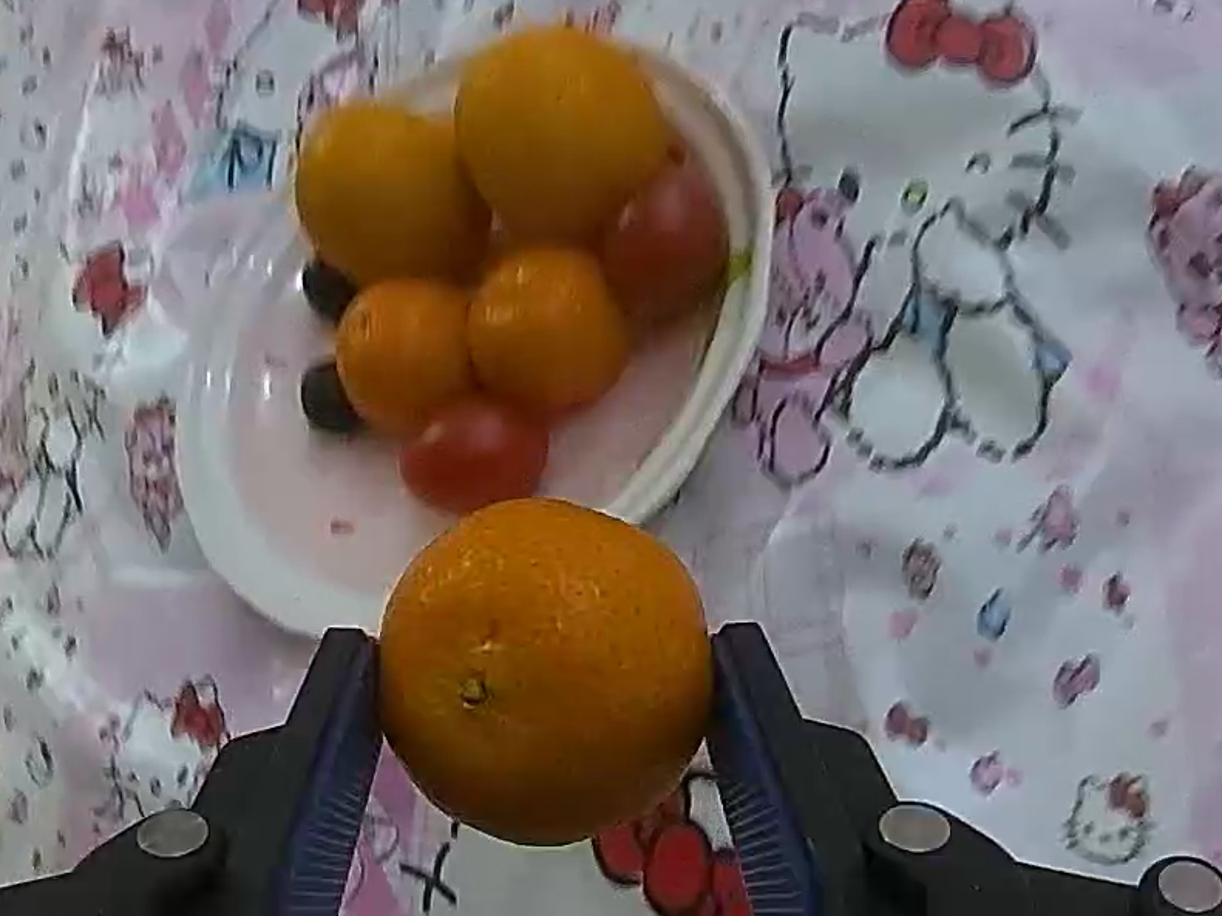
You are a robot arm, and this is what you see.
Suppose you skip the red tomato @ (482, 453) except when it is farther from the camera than the orange @ (543, 655). Do you skip the red tomato @ (482, 453)?
no
Between saying the white plate @ (311, 524) is on the photo's right and saying it is on the photo's left, which is accurate, the second or the first?
the second
Is the white plate @ (311, 524) closer to the right or left edge of the photo?
left
In OpenGL-style texture coordinates with v = 0 at the bottom of the image, which has the greater v, the red tomato @ (482, 453) or the orange @ (543, 655)?
the red tomato
